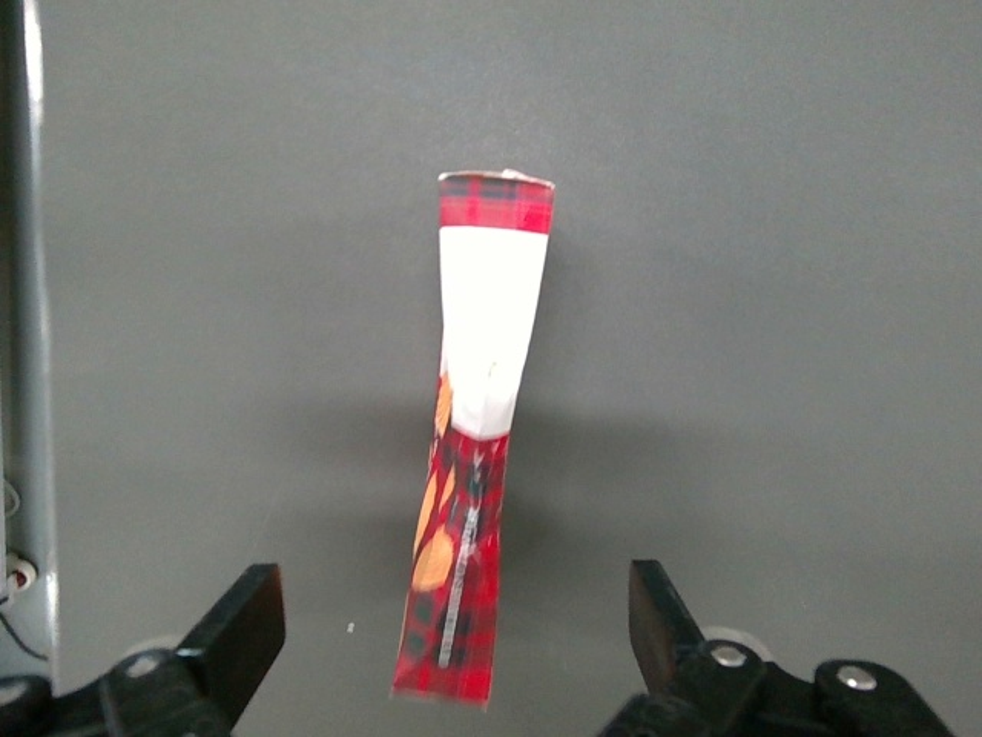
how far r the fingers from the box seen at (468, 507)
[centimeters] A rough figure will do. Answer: 7
